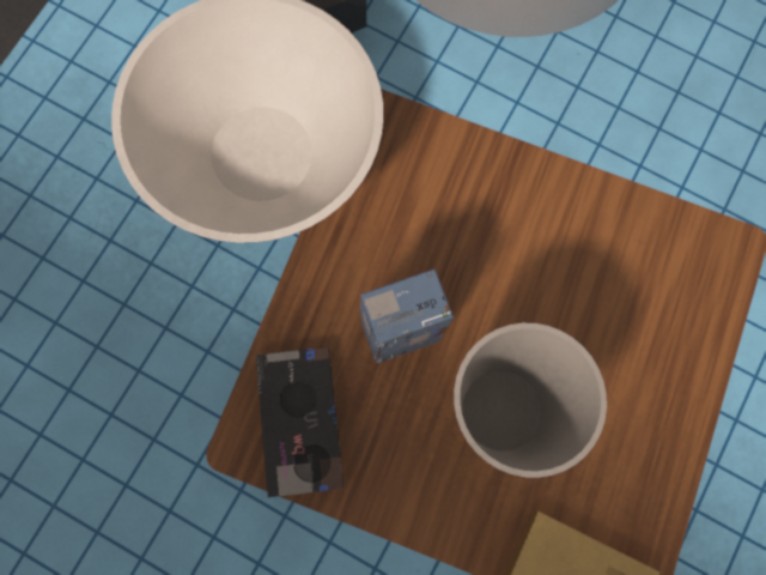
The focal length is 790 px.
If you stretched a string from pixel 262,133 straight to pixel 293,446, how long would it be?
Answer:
8.1 inches
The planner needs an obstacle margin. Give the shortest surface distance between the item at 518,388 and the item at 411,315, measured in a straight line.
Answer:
0.7 inches
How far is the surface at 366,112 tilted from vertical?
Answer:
23°
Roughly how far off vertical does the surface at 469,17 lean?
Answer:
7°
